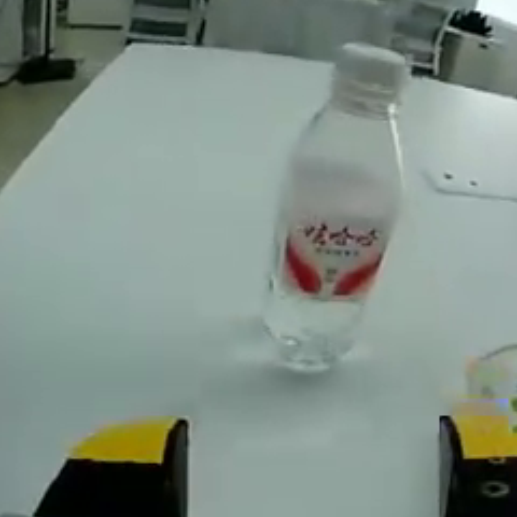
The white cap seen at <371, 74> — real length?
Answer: It's about 1in long.
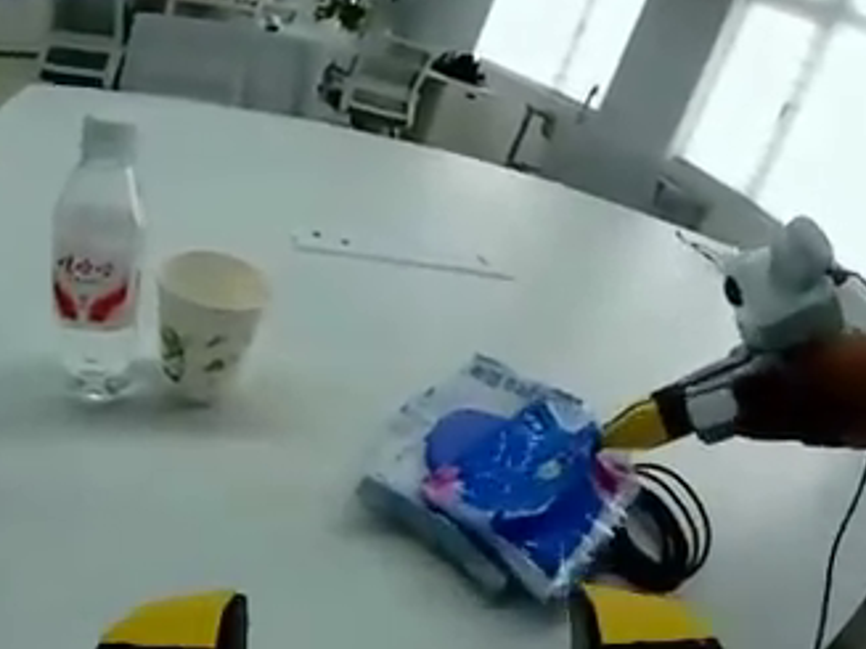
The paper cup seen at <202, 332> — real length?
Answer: It's about 4in long.
